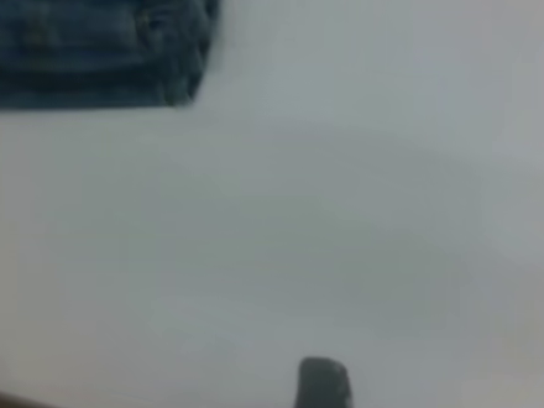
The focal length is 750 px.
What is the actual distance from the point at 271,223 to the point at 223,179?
4.4 cm

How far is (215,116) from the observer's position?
508 millimetres

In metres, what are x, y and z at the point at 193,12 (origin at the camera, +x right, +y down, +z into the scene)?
(-0.052, -0.127, 0.500)

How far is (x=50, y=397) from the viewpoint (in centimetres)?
42.0

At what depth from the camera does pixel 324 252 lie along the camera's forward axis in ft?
1.520

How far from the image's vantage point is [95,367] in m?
0.428

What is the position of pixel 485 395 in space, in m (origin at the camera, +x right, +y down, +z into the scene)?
(0.119, 0.107, 0.427)

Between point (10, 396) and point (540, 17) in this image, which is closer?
point (10, 396)

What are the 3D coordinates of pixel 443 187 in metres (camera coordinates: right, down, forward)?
(0.110, -0.011, 0.489)

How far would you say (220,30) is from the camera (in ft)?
1.785

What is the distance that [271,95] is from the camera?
0.518m

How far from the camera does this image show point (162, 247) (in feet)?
1.518

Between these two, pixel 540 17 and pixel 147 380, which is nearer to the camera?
pixel 147 380

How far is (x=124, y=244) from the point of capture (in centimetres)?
46.4

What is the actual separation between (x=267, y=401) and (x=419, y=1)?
0.316 meters

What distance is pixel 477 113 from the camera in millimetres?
517

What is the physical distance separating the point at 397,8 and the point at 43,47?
254mm

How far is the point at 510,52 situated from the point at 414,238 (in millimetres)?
168

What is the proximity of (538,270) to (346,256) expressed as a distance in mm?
115

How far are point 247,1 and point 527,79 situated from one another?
0.207 meters
